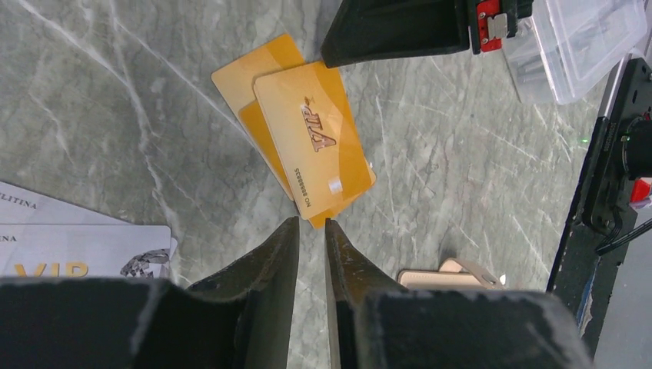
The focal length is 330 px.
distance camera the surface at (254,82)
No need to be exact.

188mm

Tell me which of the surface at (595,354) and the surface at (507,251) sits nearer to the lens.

The surface at (507,251)

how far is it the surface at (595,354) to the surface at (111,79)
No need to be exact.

539mm

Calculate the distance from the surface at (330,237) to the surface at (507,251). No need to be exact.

255mm

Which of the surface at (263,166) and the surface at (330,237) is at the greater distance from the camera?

The surface at (263,166)

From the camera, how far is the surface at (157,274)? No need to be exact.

172mm

